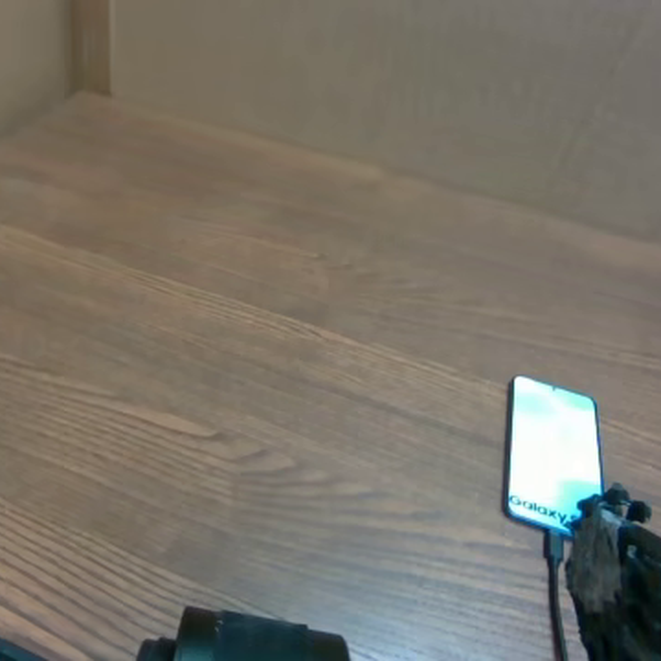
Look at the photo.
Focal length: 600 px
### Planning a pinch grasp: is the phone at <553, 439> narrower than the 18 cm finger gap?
yep

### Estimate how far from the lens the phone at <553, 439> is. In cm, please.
roughly 51.2 cm

